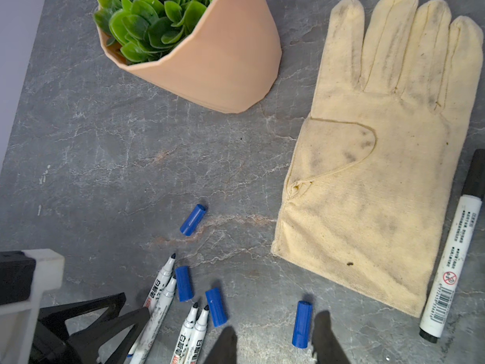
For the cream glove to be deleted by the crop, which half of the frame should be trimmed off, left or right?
right
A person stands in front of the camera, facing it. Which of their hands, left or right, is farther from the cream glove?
right
